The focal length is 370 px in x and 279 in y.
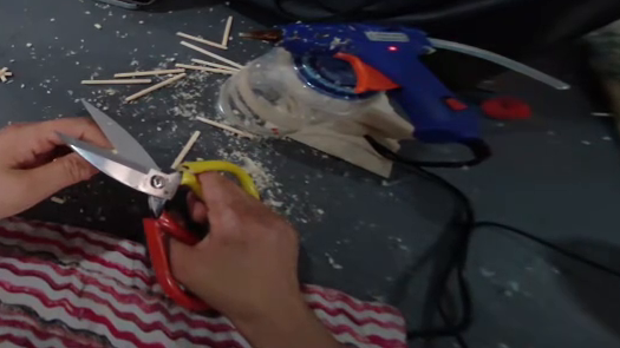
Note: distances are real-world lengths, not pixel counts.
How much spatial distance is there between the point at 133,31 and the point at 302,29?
180 mm

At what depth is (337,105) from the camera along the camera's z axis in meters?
0.310

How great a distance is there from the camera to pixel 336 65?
31.3cm

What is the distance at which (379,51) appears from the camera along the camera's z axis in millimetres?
299

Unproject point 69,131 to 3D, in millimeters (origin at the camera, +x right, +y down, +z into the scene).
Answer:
(-120, -22, 201)

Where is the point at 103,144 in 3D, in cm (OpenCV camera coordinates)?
(-10.3, -1.3, 21.6)

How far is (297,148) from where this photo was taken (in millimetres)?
418

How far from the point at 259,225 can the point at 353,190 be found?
0.562 feet

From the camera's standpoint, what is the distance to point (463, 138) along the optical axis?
30.8 centimetres

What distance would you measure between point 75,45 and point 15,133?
0.634 ft

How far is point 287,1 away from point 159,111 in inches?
7.78

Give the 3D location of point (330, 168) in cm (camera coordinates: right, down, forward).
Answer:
(2.0, -0.5, 43.6)

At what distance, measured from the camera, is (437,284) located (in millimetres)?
460

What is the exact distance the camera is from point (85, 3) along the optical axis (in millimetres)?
327

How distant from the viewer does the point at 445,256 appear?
18.67 inches

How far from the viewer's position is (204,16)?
1.333 feet
